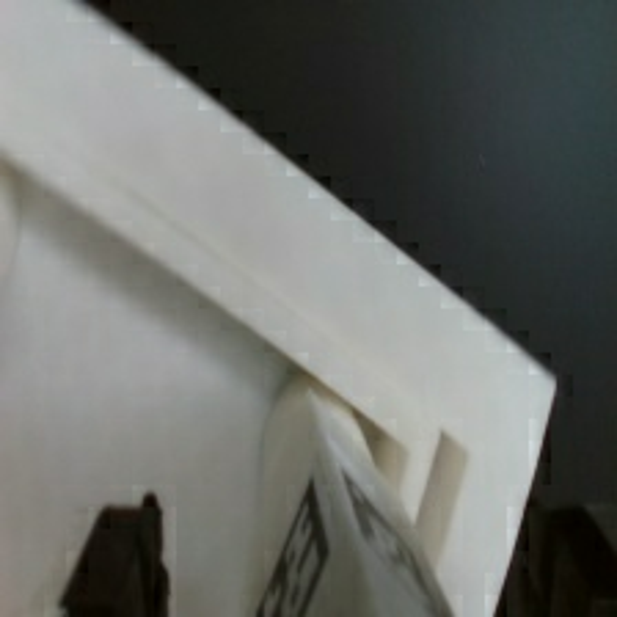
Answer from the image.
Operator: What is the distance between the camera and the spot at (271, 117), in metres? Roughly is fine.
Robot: 0.14 metres
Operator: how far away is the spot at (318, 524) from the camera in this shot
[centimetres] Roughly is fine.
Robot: 8 centimetres
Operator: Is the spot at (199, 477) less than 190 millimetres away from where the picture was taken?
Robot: yes
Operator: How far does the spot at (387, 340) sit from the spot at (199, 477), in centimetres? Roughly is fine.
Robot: 7 centimetres
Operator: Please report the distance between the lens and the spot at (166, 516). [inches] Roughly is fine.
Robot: 5 inches
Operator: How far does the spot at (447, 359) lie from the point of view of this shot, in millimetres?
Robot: 118 millimetres
